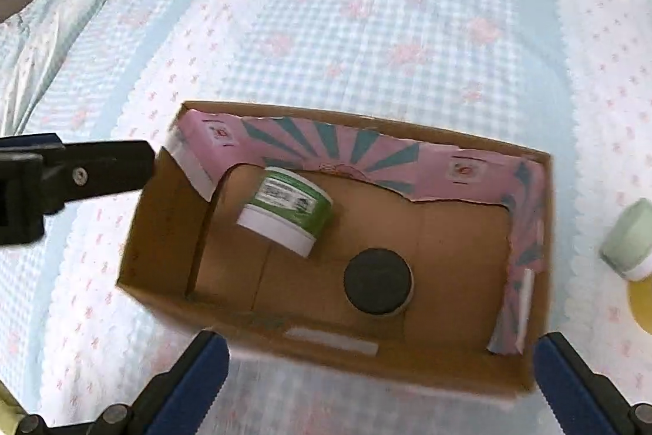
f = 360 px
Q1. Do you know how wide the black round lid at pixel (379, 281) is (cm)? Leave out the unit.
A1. 5.0

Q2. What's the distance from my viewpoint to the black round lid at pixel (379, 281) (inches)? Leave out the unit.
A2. 10.4

